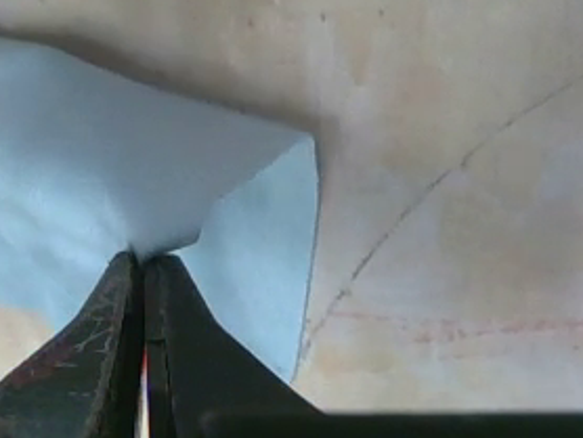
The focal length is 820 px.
So which is further, the spot at (565,143) or the spot at (179,307)?
The spot at (565,143).
Could you estimate how far the spot at (19,15) is from the camera?
Around 19.5 centimeters.
Estimate, in the real 3D scene, the distance from the spot at (179,307) to the spot at (565,143).
Around 7.6 centimeters.
What's the camera's distance to the spot at (460,273)?
Around 16.6 centimeters.
Camera distance of the spot at (464,57)?
Around 15.1 centimeters.
